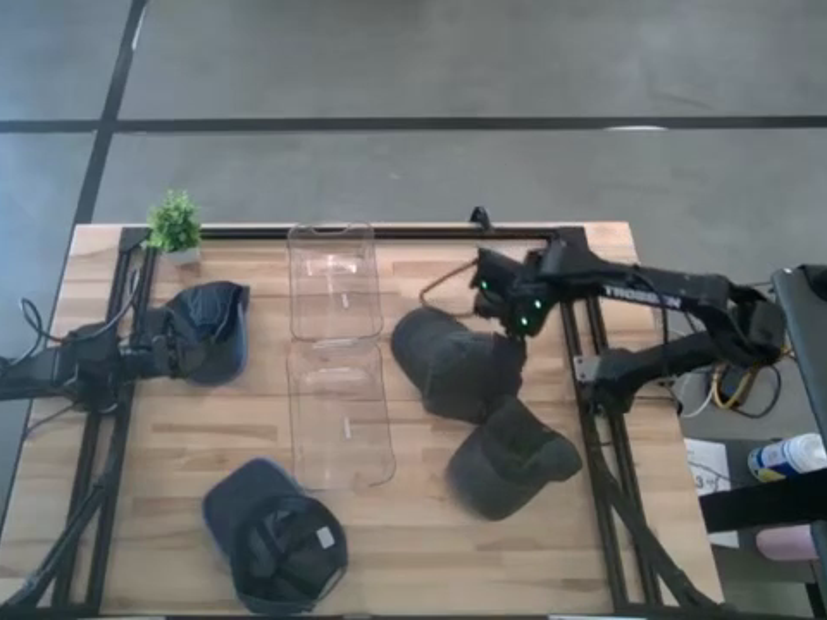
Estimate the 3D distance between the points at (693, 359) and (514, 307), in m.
0.252
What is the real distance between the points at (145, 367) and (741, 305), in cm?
84.8
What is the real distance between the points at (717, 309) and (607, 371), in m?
0.268
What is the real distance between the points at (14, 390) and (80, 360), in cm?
16.5
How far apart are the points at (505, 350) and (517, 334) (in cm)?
4.0
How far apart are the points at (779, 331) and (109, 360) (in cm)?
89.2
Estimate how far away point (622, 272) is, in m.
0.720
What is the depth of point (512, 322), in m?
0.894
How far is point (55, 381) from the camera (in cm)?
84.6
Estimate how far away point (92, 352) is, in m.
0.790
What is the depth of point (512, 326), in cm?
90.0
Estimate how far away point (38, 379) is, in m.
0.849
